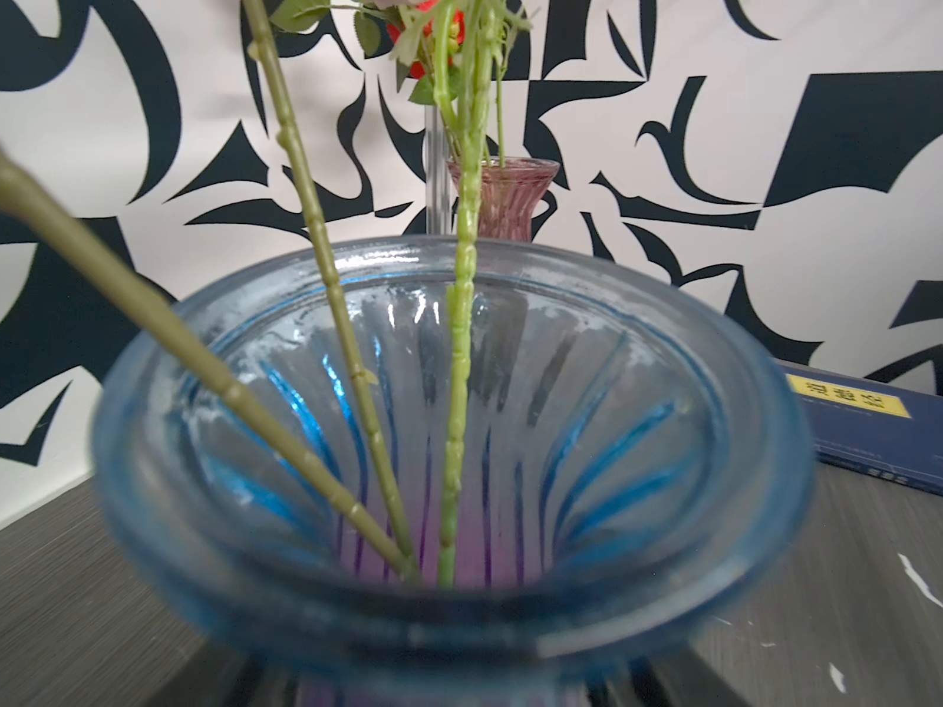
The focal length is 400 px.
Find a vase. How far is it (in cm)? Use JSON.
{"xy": [556, 607], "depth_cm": 5.3}
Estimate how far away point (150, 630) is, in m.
0.230
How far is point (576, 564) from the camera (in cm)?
8.3
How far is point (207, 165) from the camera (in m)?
0.391
